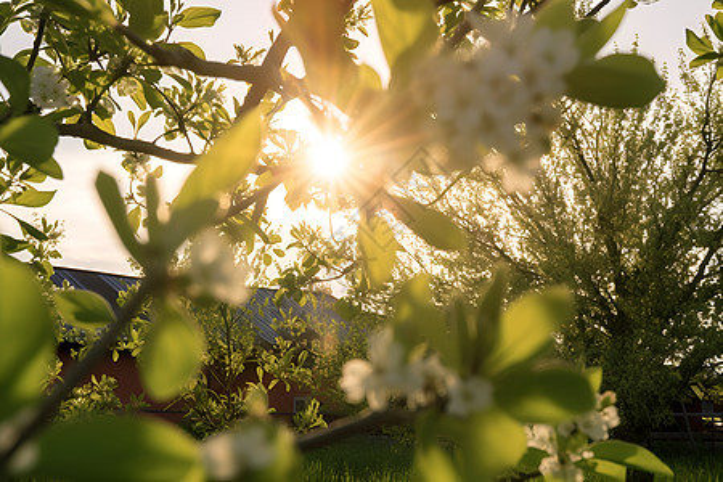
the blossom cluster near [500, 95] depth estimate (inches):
18.6
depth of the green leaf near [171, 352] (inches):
18.5
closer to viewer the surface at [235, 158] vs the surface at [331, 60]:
surface at [235, 158]
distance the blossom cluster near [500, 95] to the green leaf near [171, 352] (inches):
8.3
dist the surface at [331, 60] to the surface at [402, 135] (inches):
3.5
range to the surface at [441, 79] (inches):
18.6
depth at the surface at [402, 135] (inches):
19.3
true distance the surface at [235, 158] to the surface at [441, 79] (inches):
4.3
